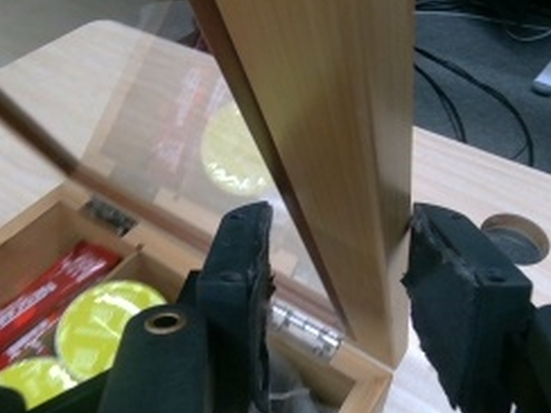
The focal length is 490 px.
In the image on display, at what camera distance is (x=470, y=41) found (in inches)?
68.79

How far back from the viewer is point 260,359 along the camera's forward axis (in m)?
0.079

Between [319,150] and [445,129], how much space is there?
57.46 inches

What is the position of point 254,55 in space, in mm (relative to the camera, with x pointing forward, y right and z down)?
(65, -3, -20)

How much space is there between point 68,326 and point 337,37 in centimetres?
22.6

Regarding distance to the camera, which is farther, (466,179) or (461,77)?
(461,77)

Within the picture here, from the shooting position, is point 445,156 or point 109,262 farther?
point 445,156

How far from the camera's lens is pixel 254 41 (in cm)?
6.3

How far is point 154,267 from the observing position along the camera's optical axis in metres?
0.271

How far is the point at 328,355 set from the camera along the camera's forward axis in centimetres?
22.5

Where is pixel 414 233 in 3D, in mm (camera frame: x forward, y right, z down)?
(92, 26, 5)

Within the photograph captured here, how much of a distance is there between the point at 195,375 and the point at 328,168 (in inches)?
1.41

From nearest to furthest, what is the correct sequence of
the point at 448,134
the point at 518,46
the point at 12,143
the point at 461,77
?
the point at 12,143, the point at 448,134, the point at 461,77, the point at 518,46

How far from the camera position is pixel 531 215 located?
373 millimetres

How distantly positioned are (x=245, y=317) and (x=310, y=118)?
30mm

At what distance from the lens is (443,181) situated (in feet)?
1.324

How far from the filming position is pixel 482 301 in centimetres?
7.0

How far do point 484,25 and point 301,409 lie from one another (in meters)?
1.949

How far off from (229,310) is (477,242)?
4.4 cm

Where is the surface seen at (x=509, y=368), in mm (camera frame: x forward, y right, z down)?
(71, 35, 24)

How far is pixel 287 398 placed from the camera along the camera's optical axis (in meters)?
0.217

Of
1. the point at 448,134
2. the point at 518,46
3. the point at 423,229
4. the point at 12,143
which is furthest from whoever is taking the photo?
the point at 518,46

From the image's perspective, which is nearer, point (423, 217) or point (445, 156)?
point (423, 217)
